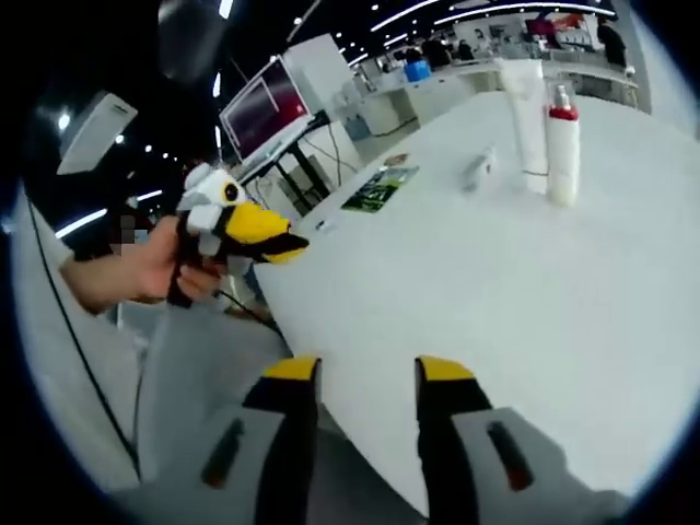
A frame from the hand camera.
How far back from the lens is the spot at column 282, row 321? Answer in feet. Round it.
1
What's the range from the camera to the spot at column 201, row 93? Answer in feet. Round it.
9
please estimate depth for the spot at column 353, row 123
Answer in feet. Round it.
13
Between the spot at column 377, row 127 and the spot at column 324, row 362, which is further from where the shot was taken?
spot at column 377, row 127
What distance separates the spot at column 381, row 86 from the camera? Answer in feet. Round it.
9
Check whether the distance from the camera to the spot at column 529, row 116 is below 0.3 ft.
nope
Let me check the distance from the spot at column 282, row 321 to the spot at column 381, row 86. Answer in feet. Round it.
12
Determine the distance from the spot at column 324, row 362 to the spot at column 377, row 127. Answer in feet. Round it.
13
